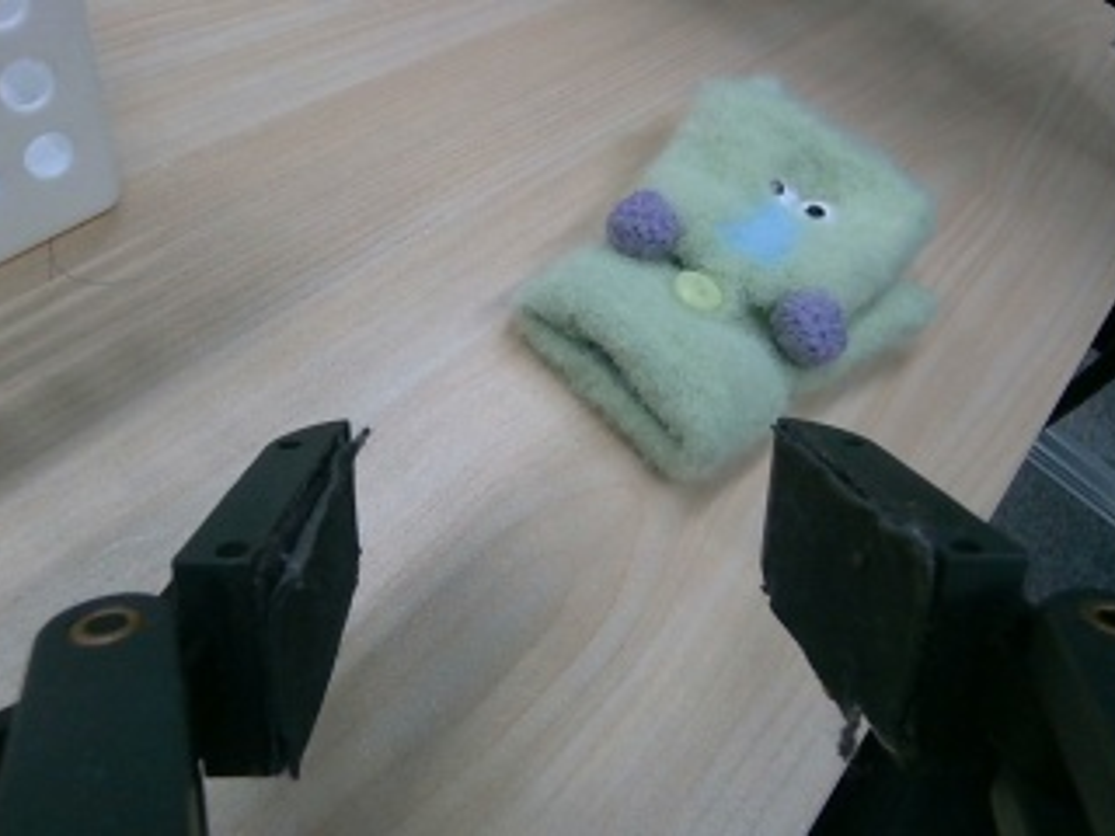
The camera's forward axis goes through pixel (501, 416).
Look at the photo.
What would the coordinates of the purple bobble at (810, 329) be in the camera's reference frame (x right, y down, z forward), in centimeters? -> (6.6, -1.9, 16.0)
